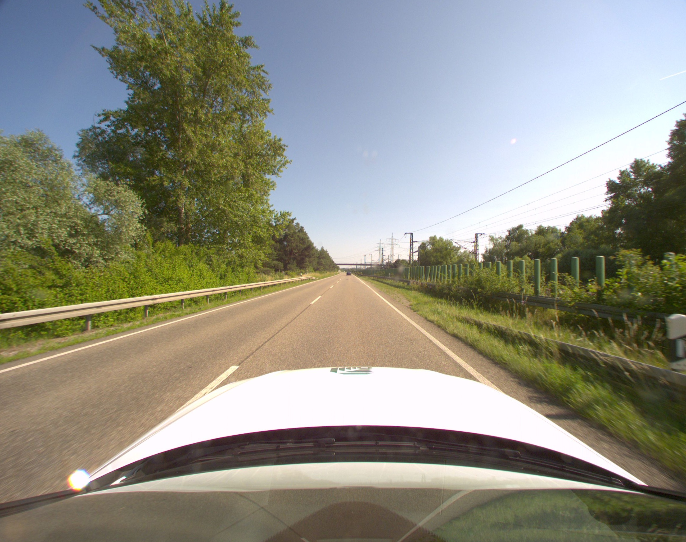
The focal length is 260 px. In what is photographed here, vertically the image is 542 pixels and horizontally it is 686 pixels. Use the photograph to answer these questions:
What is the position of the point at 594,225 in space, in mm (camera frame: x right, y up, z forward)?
(52610, 9171, 54725)

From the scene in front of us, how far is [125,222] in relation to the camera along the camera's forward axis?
45.5 feet

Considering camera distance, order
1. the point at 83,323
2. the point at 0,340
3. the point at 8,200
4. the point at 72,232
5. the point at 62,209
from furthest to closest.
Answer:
the point at 72,232
the point at 62,209
the point at 8,200
the point at 83,323
the point at 0,340

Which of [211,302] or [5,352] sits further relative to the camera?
[211,302]

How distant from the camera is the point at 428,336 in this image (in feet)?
19.6

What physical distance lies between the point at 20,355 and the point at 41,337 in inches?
80.7

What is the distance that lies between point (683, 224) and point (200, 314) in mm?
67253

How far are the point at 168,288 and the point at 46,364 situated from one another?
856 centimetres

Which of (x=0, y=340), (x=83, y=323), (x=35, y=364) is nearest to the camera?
(x=35, y=364)

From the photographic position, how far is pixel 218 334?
638 centimetres

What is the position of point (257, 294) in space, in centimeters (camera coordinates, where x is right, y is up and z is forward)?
(-607, -166, 1730)

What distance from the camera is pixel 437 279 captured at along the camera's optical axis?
1625 centimetres

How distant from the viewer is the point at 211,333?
6548 mm

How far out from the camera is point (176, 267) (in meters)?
13.4

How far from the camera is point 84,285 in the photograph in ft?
29.2

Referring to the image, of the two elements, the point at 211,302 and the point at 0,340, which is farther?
the point at 211,302

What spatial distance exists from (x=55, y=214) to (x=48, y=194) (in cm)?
129

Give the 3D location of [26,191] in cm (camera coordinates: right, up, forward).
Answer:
(-1499, 361, 1198)

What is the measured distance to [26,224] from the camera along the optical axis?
1128cm

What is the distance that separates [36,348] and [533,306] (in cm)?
1317

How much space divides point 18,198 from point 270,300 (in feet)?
37.3

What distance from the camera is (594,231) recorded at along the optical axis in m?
54.6

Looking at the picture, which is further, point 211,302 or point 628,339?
point 211,302
